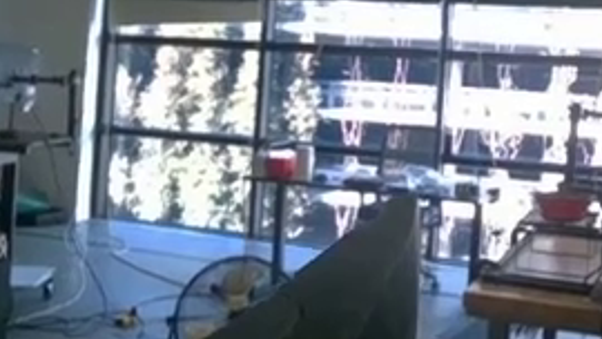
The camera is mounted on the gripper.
- How much distance separates the camera from the spot at (406,61)?
1: 4.66 meters
2: 1.53 meters
3: 2.67 meters
4: 8.15 meters
- 1
- How much distance separates the camera from the spot at (103,317)?
1: 24.71 meters
2: 3.99 meters
3: 13.46 meters
4: 7.33 meters
- 2
- How much distance separates the camera from the spot at (547,94)?
1: 1.99 meters
2: 0.43 meters
3: 4.27 meters
4: 0.93 meters
- 3
